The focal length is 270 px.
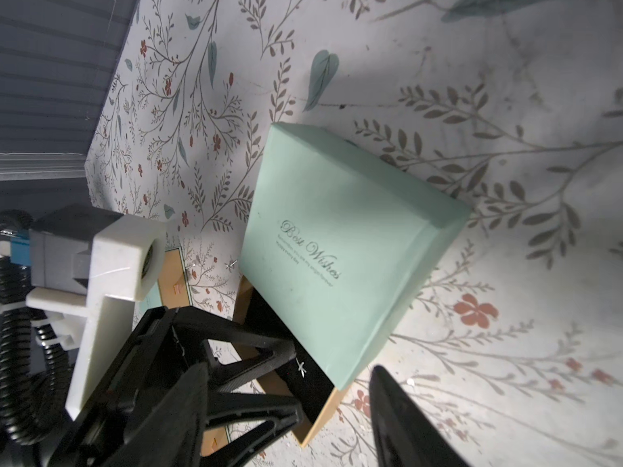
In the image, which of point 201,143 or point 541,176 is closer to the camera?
point 541,176

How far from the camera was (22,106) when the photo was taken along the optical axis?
43.7 cm

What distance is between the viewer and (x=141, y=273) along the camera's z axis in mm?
108

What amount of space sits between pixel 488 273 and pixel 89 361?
174 millimetres

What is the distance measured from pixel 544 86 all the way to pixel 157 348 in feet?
0.66

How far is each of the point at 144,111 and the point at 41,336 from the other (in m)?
0.29

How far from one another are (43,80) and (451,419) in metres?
0.65

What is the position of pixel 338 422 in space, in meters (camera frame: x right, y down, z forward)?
(0.018, 0.122, 0.193)

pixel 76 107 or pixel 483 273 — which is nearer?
pixel 483 273

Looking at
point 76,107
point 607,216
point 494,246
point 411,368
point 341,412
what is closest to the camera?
point 607,216

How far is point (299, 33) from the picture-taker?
0.518 feet

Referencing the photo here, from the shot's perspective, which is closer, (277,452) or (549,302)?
(549,302)

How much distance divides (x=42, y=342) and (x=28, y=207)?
29.04 inches

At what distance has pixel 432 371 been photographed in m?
0.14

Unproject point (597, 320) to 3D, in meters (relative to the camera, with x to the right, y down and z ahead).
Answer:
(0.096, 0.027, 0.101)

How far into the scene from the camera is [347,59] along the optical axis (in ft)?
0.47

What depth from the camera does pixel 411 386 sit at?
15.1cm

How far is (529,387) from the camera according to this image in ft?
0.39

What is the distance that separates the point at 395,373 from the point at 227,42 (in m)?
0.24

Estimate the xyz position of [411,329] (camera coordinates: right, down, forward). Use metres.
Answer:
(0.050, 0.046, 0.145)

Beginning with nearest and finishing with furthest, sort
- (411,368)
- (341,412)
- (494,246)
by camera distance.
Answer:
1. (494,246)
2. (411,368)
3. (341,412)

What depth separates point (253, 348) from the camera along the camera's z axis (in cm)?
18.2

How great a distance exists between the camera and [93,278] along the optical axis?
102 mm
